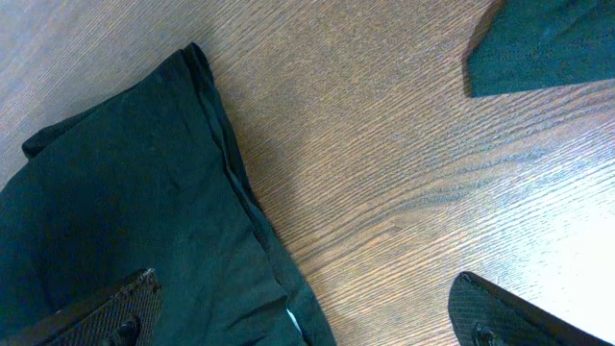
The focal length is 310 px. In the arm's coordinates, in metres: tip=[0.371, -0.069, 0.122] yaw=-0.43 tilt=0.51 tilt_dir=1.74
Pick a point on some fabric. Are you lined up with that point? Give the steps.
Fabric: at (127, 200)
Spot straight below the gripper: (361, 217)
Gap right in the picture ~ -0.211 m
Gap up in the picture ~ 0.006 m
Picture right, in the arm's axes = (cos(yaw), sin(yaw)) = (cos(-0.43), sin(-0.43)) = (0.909, -0.417)
Picture up, in the arm's axes = (-sin(yaw), cos(yaw)) = (0.417, 0.909)
Move = gap right * picture right + gap up * picture up = -0.211 * (0.909, -0.417) + 0.006 * (0.417, 0.909) = (-0.189, 0.093) m
Goal = tip + move = (0.371, -0.069) + (-0.189, 0.093) = (0.182, 0.024) m
Length of the move = sqrt((-0.189)**2 + 0.093**2) = 0.211 m
Lined up (within 0.02 m)? 0.211 >= 0.02, so no
